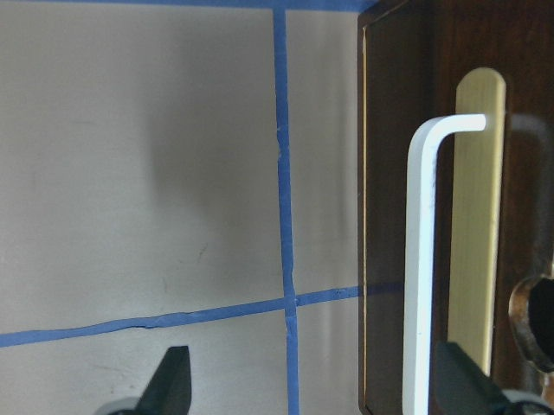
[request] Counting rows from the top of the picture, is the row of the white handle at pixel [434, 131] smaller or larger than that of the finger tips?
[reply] The row number is smaller for the white handle at pixel [434, 131].
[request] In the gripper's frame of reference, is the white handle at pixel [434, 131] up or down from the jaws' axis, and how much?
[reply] Shift 0.089 m up.
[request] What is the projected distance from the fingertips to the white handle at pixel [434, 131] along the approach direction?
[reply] That'd be 0.027 m.
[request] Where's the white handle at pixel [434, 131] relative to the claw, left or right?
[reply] Right, I think.
